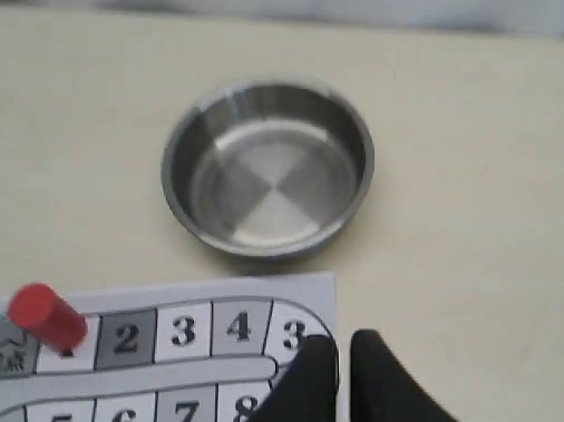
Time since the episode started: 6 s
how wide the steel bowl located at (177, 168) is, in inches? Return JSON. Answer: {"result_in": 6.9}
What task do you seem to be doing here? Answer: You may be moving the small red piece between the numbered board and the metal bowl.
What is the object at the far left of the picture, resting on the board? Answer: It is a small red piece shaped like a short cylinder.
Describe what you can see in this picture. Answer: A shiny metal bowl sits on a pale wooden-looking surface, next to a white board printed with numbers that has a small red object on it, and a dark gripper shows at the bottom edge.
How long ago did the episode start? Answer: 6 seconds ago
